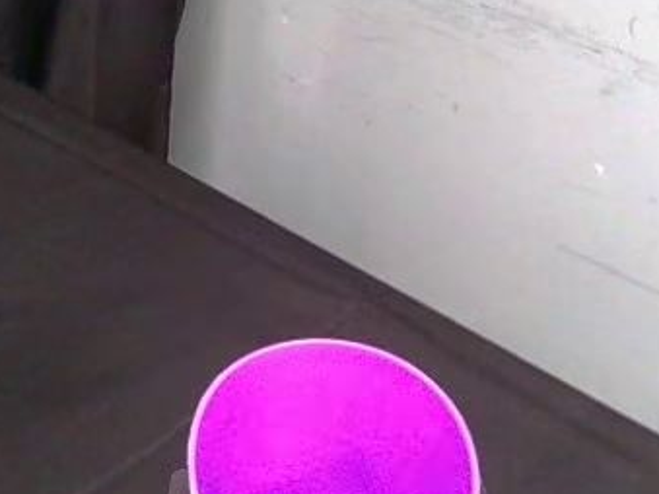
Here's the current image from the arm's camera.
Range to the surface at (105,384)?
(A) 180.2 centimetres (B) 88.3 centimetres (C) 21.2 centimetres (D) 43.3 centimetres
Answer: (D)
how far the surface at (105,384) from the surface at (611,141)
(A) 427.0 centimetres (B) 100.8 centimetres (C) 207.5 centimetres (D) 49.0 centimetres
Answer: (D)
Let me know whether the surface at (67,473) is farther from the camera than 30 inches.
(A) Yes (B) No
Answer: (B)
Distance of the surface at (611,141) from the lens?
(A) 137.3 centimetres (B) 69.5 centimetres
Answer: (B)
